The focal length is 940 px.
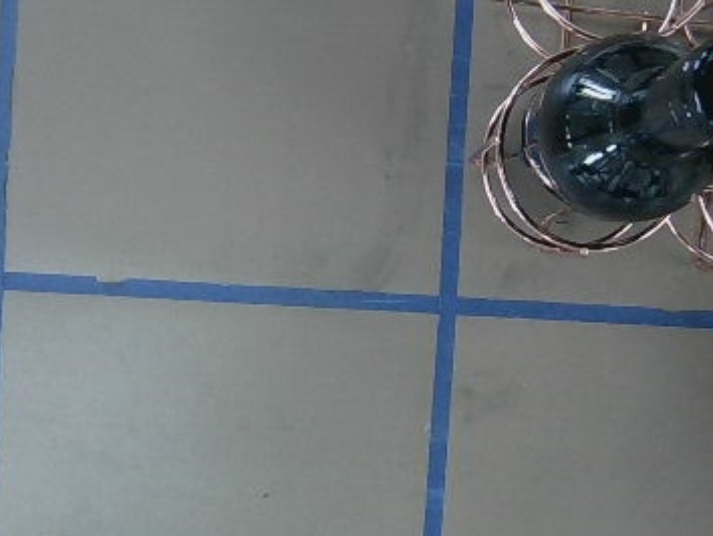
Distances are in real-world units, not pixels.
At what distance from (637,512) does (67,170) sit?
36.2 centimetres

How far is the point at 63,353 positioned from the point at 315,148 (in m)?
0.17

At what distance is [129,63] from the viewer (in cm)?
51.0

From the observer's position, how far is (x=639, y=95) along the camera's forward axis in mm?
307

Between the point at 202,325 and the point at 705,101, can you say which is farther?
the point at 202,325

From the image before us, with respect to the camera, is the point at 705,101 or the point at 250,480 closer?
the point at 705,101

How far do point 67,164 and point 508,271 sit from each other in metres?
0.24

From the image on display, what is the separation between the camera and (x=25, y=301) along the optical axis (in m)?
0.52

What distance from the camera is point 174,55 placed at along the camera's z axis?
1.670 feet

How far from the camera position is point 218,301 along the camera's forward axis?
512 mm

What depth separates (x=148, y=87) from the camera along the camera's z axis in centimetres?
51.0

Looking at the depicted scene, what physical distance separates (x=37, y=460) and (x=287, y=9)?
278 millimetres

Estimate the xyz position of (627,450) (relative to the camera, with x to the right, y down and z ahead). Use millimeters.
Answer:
(150, 101, 508)

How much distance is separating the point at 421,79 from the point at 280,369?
0.17m

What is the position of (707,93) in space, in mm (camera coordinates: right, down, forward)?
(96, -48, 253)

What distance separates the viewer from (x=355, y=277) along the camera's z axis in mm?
510

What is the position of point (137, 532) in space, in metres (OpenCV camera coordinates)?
(-0.119, 0.145, 0.516)

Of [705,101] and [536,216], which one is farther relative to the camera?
[536,216]

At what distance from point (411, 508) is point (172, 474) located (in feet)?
0.43

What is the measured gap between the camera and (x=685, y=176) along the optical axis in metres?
0.34

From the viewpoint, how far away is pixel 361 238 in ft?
1.67
